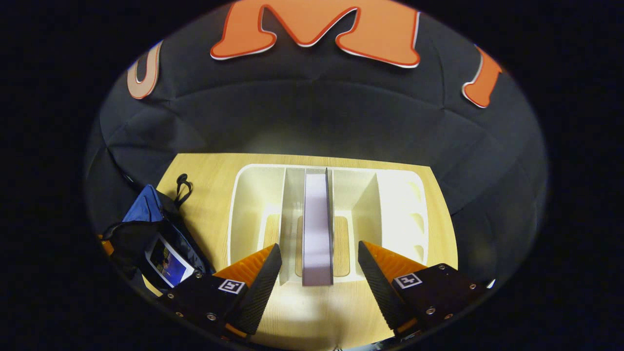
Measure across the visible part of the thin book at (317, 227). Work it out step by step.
Actual size ≈ 3.2 cm
Endpoints: (302, 227), (332, 227)
Size in pixels = 332 − 302 = 30 px
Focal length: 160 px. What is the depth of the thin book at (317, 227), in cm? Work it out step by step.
Depth = focal length × actual size ÷ size in pixels = 160 × 3.2 ÷ 30 = 17.1 cm
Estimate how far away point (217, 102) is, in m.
0.274
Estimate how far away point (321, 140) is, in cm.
43.3
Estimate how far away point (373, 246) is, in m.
0.122
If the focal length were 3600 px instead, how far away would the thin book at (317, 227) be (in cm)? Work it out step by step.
Depth = focal length × actual size ÷ size in pixels = 3600 × 3.2 ÷ 30 = 384.0 cm
